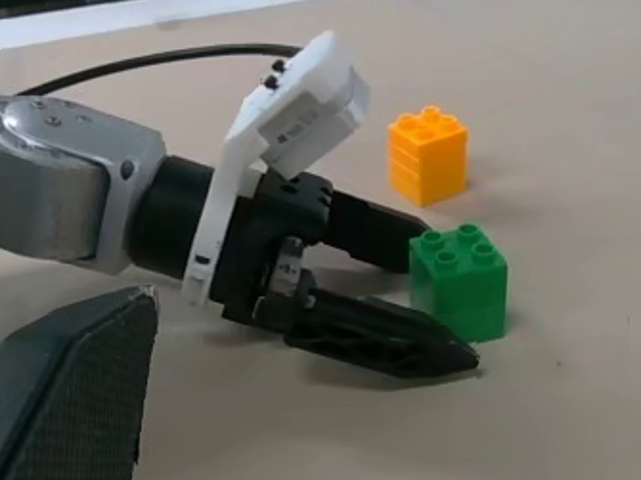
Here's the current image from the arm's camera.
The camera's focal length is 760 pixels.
What distance is the spot at pixel x=509, y=354 from the camera at?
Answer: 29.5 centimetres
Work out which of the spot at pixel x=414, y=4 and the spot at pixel x=245, y=163 is closer to the camera.
Answer: The spot at pixel x=245, y=163
If I'm looking through this camera, how far away is the spot at pixel x=485, y=264?
Answer: 28.4 centimetres
What depth does the camera see the spot at pixel x=295, y=373 at?
Answer: 29.6 centimetres
